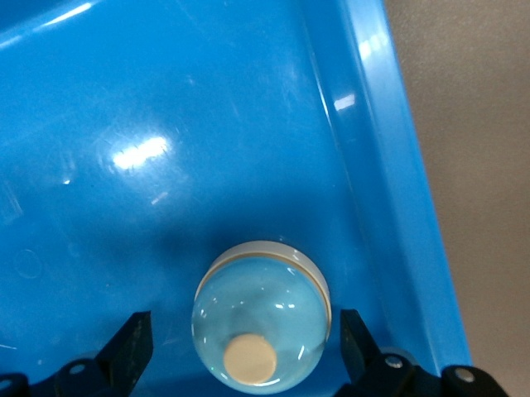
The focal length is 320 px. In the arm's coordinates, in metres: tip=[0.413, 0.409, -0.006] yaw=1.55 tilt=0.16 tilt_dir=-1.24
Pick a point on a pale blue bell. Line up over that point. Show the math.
Pale blue bell: pixel (261, 327)
Spot straight below the gripper: (245, 316)
Gap right in the image: about 0.014 m
Gap up in the image: about 0.016 m (measured in the arm's xy plane; from this camera angle, the point appears below the landing spot)
Image right, in the arm's axes = (cos(yaw), sin(yaw)) = (cos(1.55), sin(1.55)) = (0.021, 1.000)
Image up, in the arm's axes = (-sin(yaw), cos(yaw)) = (-1.000, 0.021)
Move = gap right * image right + gap up * image up = 0.014 * (0.021, 1.000) + 0.016 * (-1.000, 0.021) = (-0.016, 0.014) m
New position = tip + move = (0.413, 0.409) + (-0.016, 0.014) = (0.397, 0.423) m
Length of the move = sqrt((-0.016)^2 + 0.014^2) = 0.021 m
Lined up already (within 0.02 m)? 0.021 >= 0.02, so no
